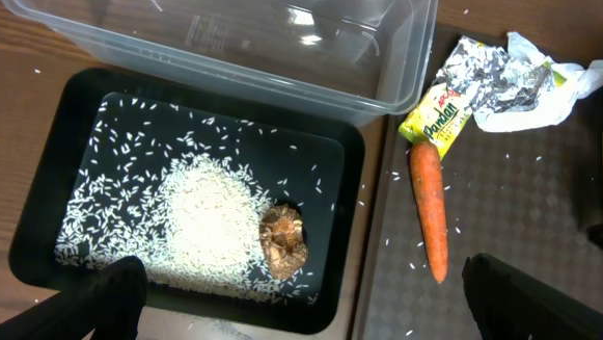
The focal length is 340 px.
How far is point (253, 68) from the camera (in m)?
0.348
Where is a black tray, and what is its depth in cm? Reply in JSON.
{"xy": [328, 140], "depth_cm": 34.2}
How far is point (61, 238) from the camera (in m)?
0.306
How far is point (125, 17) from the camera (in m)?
0.344
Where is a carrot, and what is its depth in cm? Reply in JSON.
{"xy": [425, 158], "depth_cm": 32.1}
